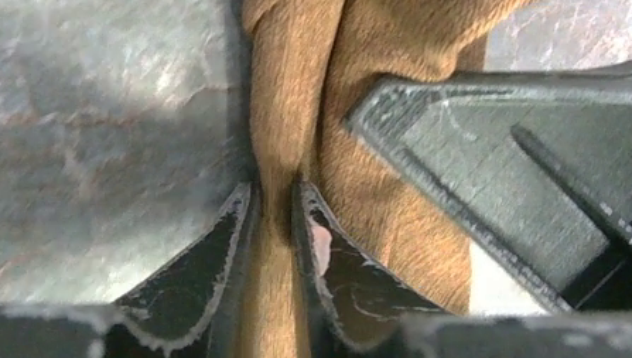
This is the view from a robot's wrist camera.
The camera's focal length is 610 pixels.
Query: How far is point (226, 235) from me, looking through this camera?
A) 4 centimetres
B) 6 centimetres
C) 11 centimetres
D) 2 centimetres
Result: C)
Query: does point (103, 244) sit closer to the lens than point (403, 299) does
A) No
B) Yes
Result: A)
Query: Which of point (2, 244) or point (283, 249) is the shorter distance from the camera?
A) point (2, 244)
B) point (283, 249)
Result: A)
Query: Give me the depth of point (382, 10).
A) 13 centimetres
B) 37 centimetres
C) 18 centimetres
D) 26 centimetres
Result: A)
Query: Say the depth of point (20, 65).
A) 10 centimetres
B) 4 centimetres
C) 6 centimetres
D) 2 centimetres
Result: A)
